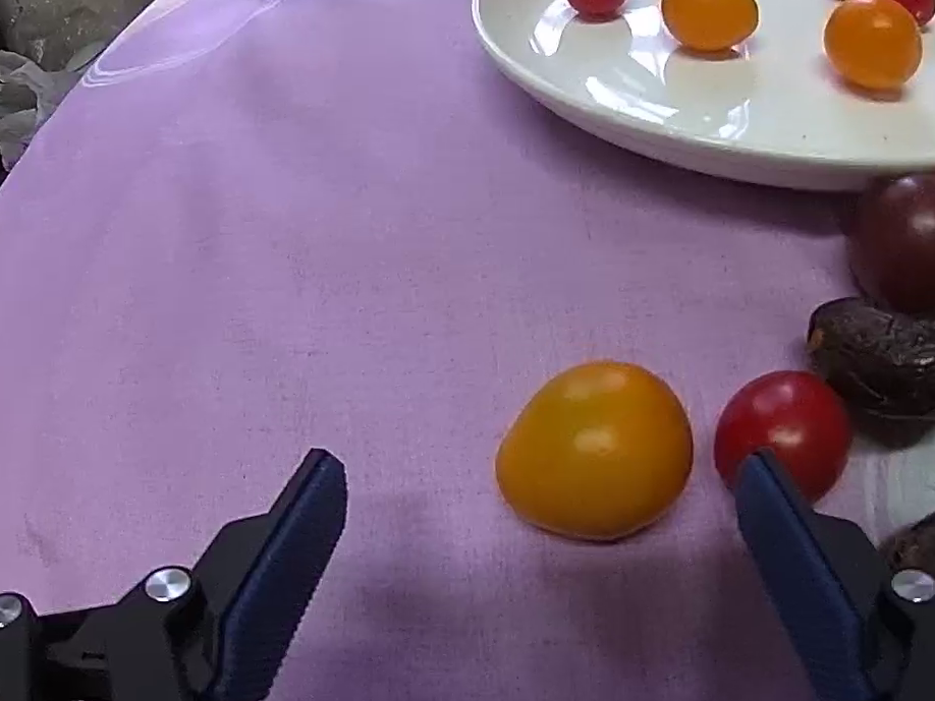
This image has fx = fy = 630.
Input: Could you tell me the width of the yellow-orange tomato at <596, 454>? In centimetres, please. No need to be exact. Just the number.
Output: 4
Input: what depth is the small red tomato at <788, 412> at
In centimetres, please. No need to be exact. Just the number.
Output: 12
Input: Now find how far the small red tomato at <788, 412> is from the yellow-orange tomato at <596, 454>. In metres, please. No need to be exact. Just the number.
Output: 0.04
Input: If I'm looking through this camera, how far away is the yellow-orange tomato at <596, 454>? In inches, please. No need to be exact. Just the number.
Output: 5
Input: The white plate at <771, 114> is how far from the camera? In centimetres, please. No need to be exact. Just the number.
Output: 21
